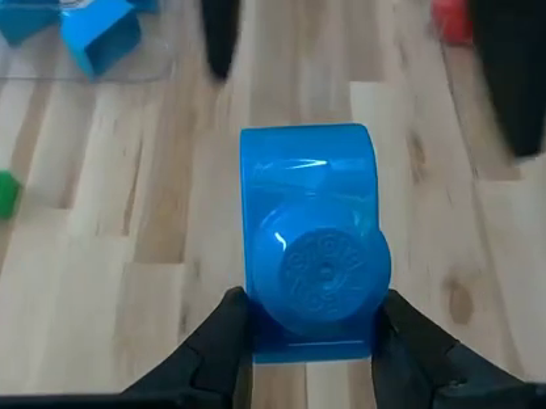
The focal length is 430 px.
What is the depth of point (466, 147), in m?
0.349
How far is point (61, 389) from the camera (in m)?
0.277
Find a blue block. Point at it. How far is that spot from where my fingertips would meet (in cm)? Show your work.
Where the fingertips would meet: at (304, 314), depth: about 11.0 cm
Blue block: at (316, 247), depth: about 8.0 cm
Forward = object depth - fingertip depth = 8.0 - 11.0 = -3.0 cm
Right of the fingertips: about 0.0 cm
Down from the fingertips: about -1.8 cm
Distance = sqrt(forward^2 + right^2 + down^2) = sqrt((-3.0)^2 + 0.0^2 + (-1.8)^2) = 3.5 cm
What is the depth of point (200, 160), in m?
0.346
